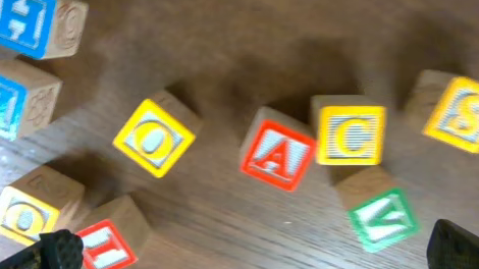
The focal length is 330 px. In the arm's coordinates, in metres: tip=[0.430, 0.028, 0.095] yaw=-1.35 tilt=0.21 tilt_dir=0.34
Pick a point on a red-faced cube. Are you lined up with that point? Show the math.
Red-faced cube: at (277, 150)
Where the gripper would land: (247, 162)
Gap right in the picture: about 0.015 m
Gap up in the picture: about 0.007 m
Picture right, in the arm's axes = (cos(yaw), sin(yaw)) = (cos(-1.35), sin(-1.35)) = (0.219, -0.976)
Picture up, in the arm's axes = (-sin(yaw), cos(yaw)) = (0.976, 0.219)
Move = gap right * picture right + gap up * picture up = 0.015 * (0.219, -0.976) + 0.007 * (0.976, 0.219) = (0.010, -0.013) m
New position = tip + move = (0.430, 0.028) + (0.010, -0.013) = (0.440, 0.015) m
Distance to move = sqrt(0.010^2 + (-0.013)^2) = 0.016 m
Lined up (within 0.02 m)? 0.016 < 0.02, so yes
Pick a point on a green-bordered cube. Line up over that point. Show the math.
Green-bordered cube: at (383, 220)
Where the gripper would land: (247, 162)
Gap right in the picture: about 0.071 m
Gap up in the picture: about -0.030 m
Picture right, in the arm's axes = (cos(yaw), sin(yaw)) = (cos(-1.35), sin(-1.35)) = (0.219, -0.976)
Picture up, in the arm's axes = (-sin(yaw), cos(yaw)) = (0.976, 0.219)
Move = gap right * picture right + gap up * picture up = 0.071 * (0.219, -0.976) + (-0.030) * (0.976, 0.219) = (-0.014, -0.076) m
New position = tip + move = (0.430, 0.028) + (-0.014, -0.076) = (0.416, -0.048) m
Distance to move = sqrt((-0.014)^2 + (-0.076)^2) = 0.077 m
Lined up to begin with (within 0.02 m)? 0.077 >= 0.02, so no
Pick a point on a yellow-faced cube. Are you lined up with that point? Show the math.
Yellow-faced cube: at (348, 115)
Where the gripper would land: (247, 162)
Gap right in the picture: about 0.048 m
Gap up in the picture: about 0.025 m
Picture right, in the arm's axes = (cos(yaw), sin(yaw)) = (cos(-1.35), sin(-1.35)) = (0.219, -0.976)
Picture up, in the arm's axes = (-sin(yaw), cos(yaw)) = (0.976, 0.219)
Move = gap right * picture right + gap up * picture up = 0.048 * (0.219, -0.976) + 0.025 * (0.976, 0.219) = (0.035, -0.041) m
New position = tip + move = (0.430, 0.028) + (0.035, -0.041) = (0.465, -0.013) m
Distance to move = sqrt(0.035^2 + (-0.041)^2) = 0.054 m
Lined up (within 0.02 m)? 0.054 >= 0.02, so no
